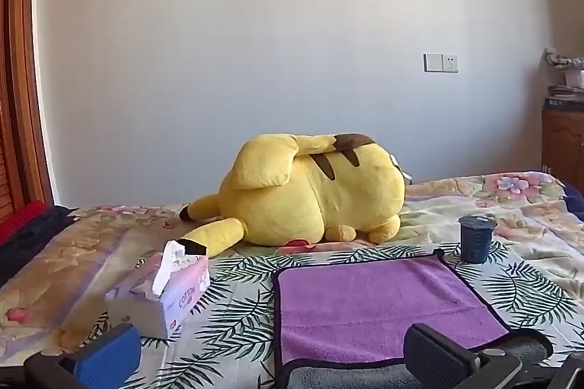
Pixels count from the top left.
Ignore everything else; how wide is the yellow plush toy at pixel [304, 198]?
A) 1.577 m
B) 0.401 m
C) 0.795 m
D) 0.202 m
D)
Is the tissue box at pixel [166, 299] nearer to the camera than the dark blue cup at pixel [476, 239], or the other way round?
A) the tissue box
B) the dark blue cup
A)
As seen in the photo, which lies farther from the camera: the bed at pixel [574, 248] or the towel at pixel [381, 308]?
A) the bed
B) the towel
A)
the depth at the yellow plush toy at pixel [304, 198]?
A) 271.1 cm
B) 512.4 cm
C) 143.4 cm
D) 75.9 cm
D)
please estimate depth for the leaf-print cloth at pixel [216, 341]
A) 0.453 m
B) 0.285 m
A)
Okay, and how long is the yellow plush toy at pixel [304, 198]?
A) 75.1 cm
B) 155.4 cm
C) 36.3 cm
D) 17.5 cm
C)
